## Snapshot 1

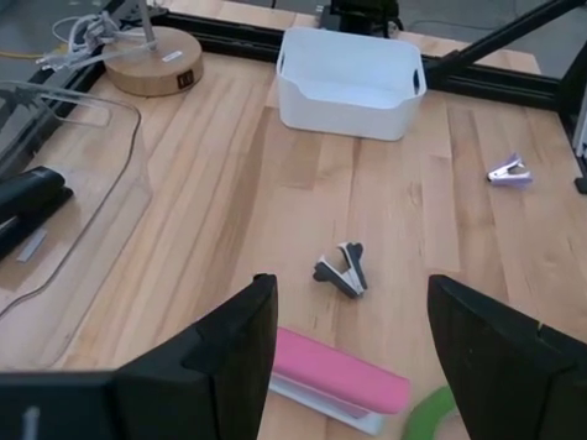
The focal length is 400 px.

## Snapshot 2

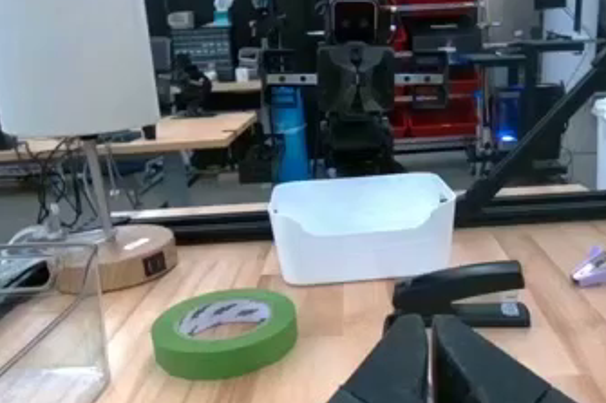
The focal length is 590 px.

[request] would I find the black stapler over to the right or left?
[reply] Right.
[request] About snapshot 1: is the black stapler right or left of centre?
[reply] Left.
